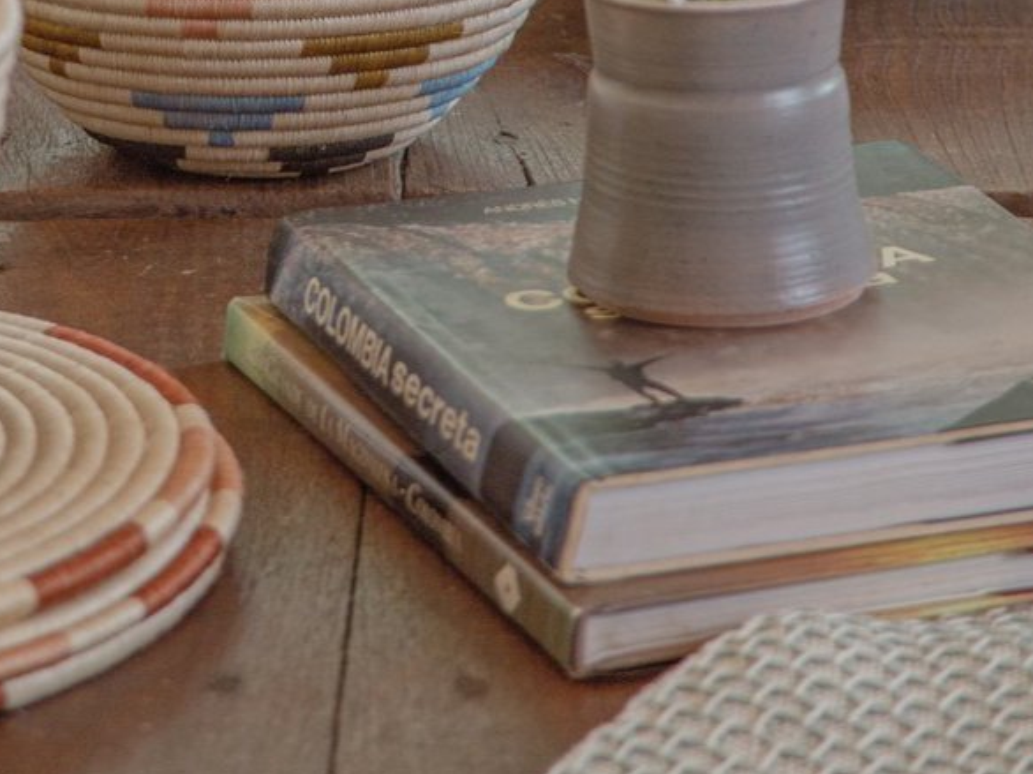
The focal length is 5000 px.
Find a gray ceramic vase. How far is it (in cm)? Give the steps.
Location: (720, 159)
Edges: (707, 2), (734, 328)
Size in the image = sqrt((734 - 707)^2 + (328 - 2)^2) = 327 px
True size ≈ 10.8 cm
Distance from the camera = focal length * true size / size in the image = 5000 * 10.8 / 327 = 165.1 cm
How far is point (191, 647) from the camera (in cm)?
158.0
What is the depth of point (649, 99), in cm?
164.9
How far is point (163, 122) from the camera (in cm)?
188.2
